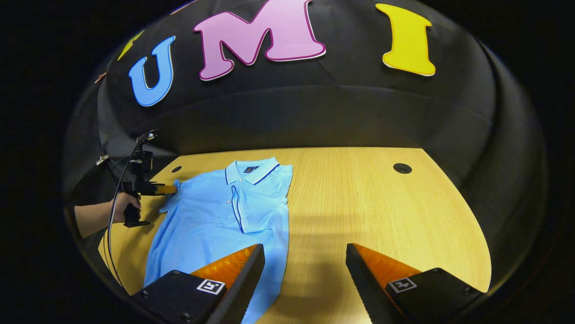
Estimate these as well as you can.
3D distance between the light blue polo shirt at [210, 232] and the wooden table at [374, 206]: 348 millimeters
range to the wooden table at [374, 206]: 286 millimeters
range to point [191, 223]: 313 millimeters
